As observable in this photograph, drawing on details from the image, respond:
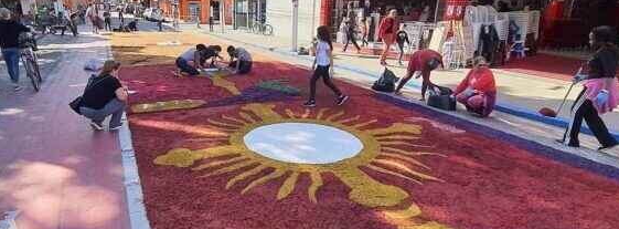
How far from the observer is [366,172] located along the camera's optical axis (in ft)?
14.7

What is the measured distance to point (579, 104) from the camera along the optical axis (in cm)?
552

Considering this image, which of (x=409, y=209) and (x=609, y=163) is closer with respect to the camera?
(x=409, y=209)

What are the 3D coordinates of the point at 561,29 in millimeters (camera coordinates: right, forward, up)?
(9481, 16206, 3232)

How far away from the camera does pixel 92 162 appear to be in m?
4.28

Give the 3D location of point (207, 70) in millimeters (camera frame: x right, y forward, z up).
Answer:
(-2887, 10567, 1245)

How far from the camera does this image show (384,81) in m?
8.61

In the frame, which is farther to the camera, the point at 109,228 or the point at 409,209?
the point at 409,209

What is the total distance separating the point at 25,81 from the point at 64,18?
15748 mm

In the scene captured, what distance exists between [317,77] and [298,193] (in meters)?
3.58

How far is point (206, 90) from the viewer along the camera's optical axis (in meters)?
8.19

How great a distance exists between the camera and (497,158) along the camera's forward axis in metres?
5.19

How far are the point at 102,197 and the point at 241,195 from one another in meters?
1.37

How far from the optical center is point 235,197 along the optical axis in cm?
369

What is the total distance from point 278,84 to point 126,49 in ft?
31.6

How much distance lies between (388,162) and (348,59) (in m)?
8.97

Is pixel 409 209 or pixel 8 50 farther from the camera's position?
pixel 8 50

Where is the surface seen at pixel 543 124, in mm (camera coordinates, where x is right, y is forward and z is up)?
(3757, 6831, -171)

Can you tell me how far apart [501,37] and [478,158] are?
8.52 metres

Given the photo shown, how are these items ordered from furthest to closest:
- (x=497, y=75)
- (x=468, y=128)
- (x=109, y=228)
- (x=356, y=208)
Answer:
(x=497, y=75), (x=468, y=128), (x=356, y=208), (x=109, y=228)

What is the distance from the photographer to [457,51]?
1158 centimetres

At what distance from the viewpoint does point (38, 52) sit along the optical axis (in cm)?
1336

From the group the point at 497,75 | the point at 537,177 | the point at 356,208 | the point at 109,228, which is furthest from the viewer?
the point at 497,75
